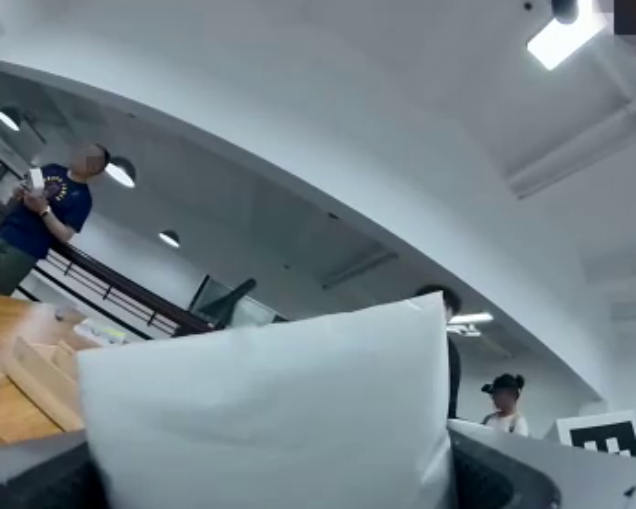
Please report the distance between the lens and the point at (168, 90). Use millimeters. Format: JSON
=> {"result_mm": 1809}
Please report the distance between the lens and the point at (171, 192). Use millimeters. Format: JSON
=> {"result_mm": 5668}
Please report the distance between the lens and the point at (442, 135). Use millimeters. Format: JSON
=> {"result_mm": 2497}
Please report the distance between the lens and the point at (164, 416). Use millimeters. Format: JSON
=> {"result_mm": 58}
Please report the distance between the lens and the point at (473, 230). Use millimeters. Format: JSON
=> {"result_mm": 2273}
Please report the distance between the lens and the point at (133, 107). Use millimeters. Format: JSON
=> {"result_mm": 1761}
